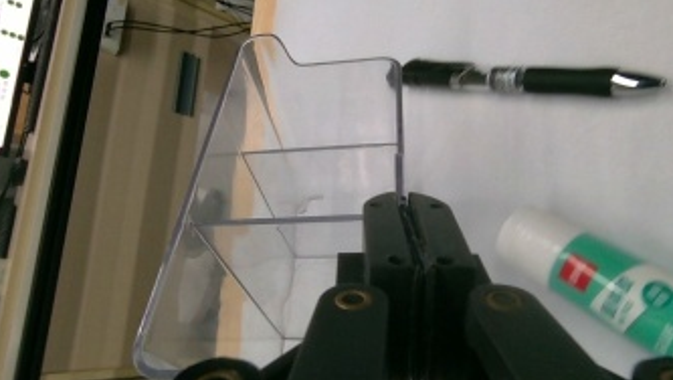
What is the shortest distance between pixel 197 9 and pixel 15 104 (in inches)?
26.24

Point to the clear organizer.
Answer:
(304, 166)

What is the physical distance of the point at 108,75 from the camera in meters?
1.356

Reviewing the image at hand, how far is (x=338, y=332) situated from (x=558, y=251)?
11.6cm

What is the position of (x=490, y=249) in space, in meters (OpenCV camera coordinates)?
(0.072, 0.028, 0.200)

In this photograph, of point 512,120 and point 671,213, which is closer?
point 671,213

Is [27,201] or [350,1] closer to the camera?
[350,1]

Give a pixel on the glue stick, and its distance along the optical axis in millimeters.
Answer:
(637,298), 128 millimeters

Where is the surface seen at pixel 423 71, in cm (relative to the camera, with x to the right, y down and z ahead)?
(4.9, -6.6, 24.4)

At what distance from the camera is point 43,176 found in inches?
47.84

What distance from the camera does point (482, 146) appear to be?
0.215 m

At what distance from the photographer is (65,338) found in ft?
3.836

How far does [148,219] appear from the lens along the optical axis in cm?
136.9

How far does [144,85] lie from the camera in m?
1.425

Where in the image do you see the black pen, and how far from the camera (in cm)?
(524, 77), 19.2 cm

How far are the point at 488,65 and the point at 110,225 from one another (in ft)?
4.288

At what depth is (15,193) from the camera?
1.459m

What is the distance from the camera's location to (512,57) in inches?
8.29

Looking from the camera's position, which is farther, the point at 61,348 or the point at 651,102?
the point at 61,348

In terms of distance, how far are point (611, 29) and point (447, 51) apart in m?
0.088
